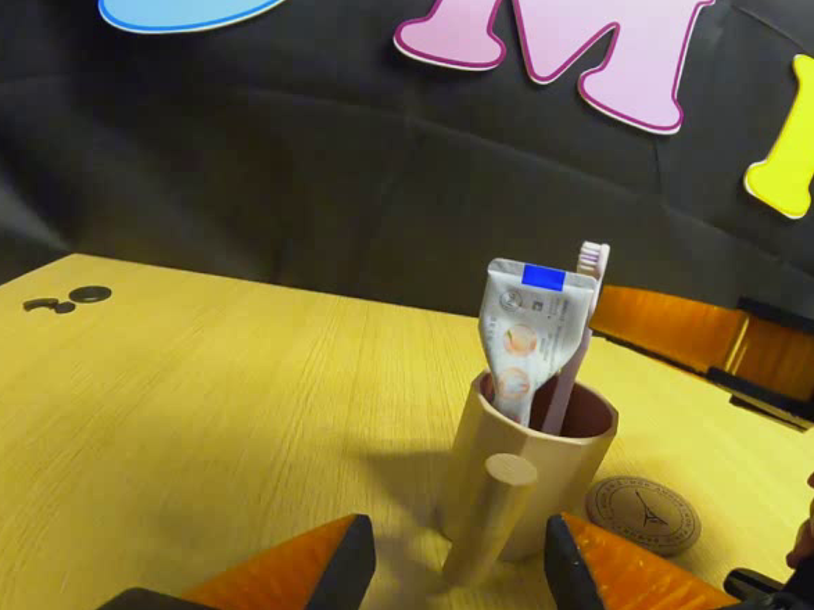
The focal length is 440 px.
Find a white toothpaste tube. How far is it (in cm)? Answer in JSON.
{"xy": [534, 297], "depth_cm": 18.5}
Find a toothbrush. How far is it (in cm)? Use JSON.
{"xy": [596, 251], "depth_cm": 19.5}
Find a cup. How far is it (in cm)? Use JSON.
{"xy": [565, 456], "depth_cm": 17.1}
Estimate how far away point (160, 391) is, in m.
0.27
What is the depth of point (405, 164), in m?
0.46
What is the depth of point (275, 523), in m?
0.20
